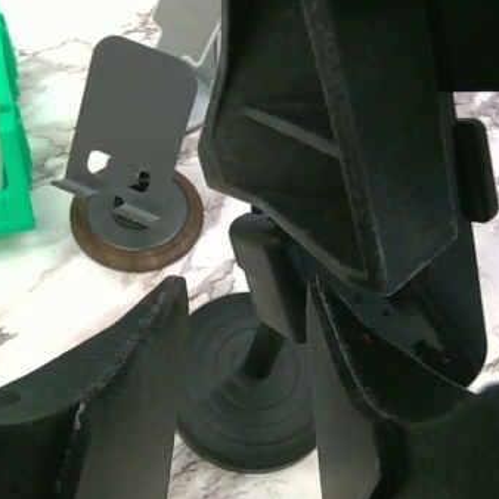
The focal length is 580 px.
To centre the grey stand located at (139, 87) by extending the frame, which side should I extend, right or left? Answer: Left
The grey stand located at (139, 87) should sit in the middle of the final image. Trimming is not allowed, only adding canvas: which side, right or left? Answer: Left
